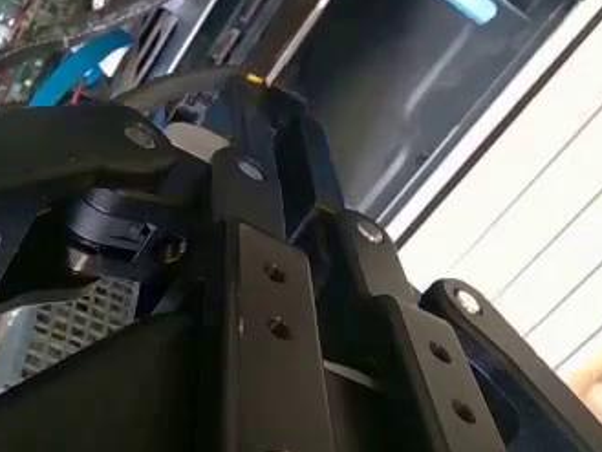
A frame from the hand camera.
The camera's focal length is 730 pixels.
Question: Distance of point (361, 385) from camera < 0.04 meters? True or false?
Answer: False.

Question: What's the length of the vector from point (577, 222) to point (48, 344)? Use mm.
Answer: 298 millimeters or so.

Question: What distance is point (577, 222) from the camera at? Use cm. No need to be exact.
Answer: Roughly 42 centimeters.

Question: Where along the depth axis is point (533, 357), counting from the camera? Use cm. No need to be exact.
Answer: The depth is 12 centimeters.

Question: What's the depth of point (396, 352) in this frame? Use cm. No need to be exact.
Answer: It's roughly 10 centimeters from the lens.

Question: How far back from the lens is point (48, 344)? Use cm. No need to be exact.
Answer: About 24 centimeters from the camera.

